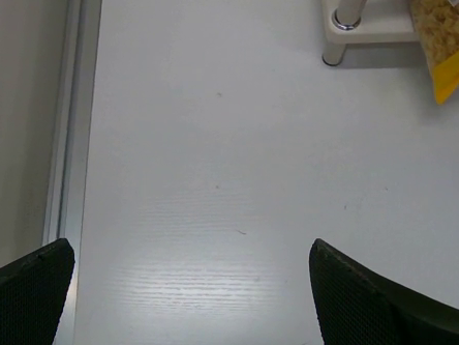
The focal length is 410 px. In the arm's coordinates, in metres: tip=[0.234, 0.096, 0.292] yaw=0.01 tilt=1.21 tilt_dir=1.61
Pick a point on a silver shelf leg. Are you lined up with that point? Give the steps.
Silver shelf leg: at (345, 18)
Going straight down, the gripper lands at: (218, 306)
Gap right in the picture ≈ 0.134 m
Gap up in the picture ≈ 0.282 m
Picture right, in the arm's axes = (cos(yaw), sin(yaw)) = (cos(0.01), sin(0.01)) = (1.000, 0.010)
Picture up, in the arm's axes = (-sin(yaw), cos(yaw)) = (-0.010, 1.000)
Move = gap right * picture right + gap up * picture up = 0.134 * (1.000, 0.010) + 0.282 * (-0.010, 1.000) = (0.131, 0.283) m
New position = tip + move = (0.234, 0.096) + (0.131, 0.283) = (0.365, 0.379) m
Length of the move = sqrt(0.131^2 + 0.283^2) = 0.312 m
Lined up (within 0.02 m)? 0.312 >= 0.02, so no
